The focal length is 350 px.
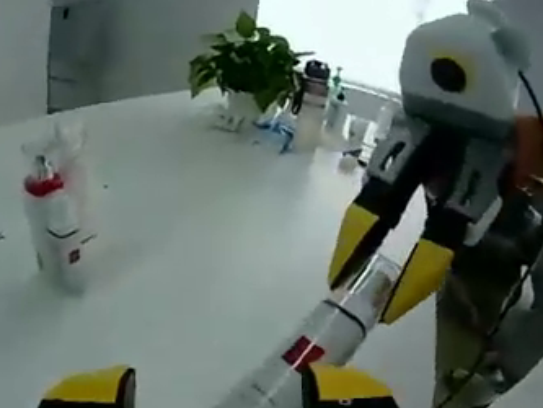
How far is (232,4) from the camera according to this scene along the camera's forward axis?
228.7 cm

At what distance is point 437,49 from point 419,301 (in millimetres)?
132

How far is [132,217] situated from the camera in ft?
1.654

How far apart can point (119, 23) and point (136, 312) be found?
10.122ft

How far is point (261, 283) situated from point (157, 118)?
2.689ft

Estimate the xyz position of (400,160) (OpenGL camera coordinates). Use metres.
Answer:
(0.081, 0.027, -0.203)

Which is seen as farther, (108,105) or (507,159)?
(108,105)

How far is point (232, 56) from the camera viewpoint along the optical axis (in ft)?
3.032

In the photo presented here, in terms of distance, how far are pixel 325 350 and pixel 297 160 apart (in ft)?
2.587

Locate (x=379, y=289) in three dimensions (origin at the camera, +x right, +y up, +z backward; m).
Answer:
(0.057, -0.044, -0.170)

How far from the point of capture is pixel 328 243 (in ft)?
1.830

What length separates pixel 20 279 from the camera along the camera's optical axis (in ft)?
1.070

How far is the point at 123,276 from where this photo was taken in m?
0.385

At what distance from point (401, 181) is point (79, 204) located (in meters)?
0.321

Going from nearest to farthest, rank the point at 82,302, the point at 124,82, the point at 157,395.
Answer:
1. the point at 157,395
2. the point at 82,302
3. the point at 124,82

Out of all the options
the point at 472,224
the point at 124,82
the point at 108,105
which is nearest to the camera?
the point at 472,224

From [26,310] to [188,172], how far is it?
46.5 centimetres

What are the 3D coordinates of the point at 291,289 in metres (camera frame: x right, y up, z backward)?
(0.027, -0.110, -0.435)

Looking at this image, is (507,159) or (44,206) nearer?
(507,159)

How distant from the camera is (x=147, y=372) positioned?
0.905ft

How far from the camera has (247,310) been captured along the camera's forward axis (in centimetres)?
38.3

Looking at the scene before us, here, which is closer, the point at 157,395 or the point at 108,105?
the point at 157,395

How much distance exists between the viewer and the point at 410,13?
1.973 metres
